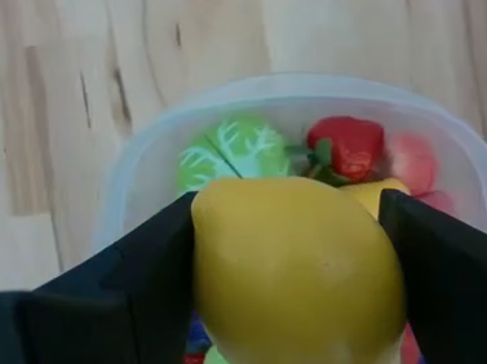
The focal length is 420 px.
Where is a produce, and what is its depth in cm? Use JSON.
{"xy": [297, 275], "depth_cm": 7.5}
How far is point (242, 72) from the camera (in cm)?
21.4
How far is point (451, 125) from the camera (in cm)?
16.1
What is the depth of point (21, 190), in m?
0.231
